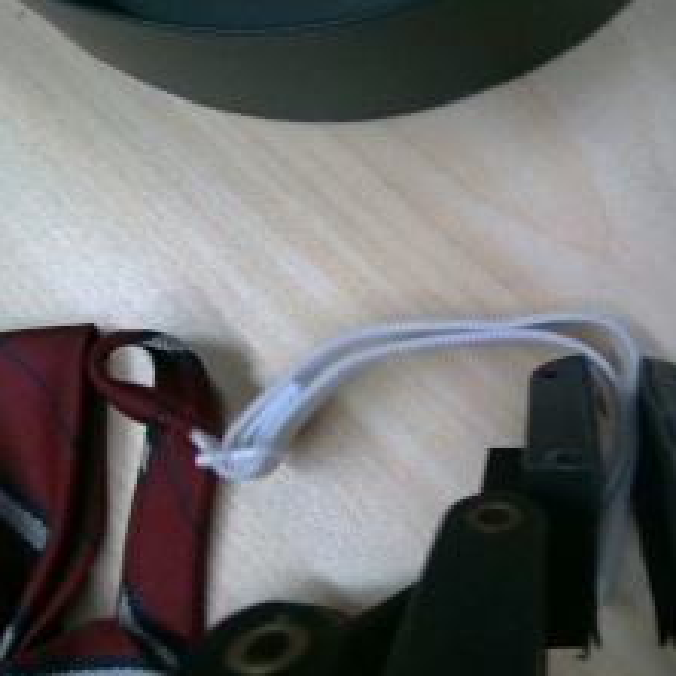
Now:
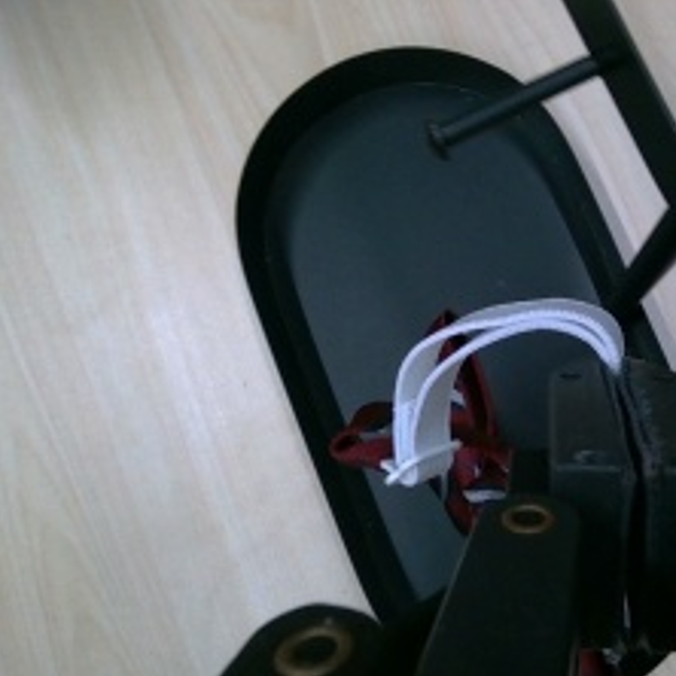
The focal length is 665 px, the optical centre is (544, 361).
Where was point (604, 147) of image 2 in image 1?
out of view
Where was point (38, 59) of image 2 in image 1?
out of view
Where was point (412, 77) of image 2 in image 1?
out of view
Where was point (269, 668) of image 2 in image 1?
on the gripper
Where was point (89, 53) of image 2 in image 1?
out of view
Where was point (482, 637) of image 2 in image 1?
on the gripper
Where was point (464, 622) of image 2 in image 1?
on the gripper
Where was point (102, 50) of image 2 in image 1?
out of view
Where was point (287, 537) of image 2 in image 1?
out of view
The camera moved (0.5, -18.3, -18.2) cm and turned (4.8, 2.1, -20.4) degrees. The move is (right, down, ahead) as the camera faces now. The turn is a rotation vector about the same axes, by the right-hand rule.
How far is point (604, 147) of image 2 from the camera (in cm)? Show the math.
Match in image 1: out of view, so can't triangulate
Estimated depth: about 33.2 cm
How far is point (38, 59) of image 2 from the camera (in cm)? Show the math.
Match in image 1: out of view, so can't triangulate
Estimated depth: about 32.1 cm
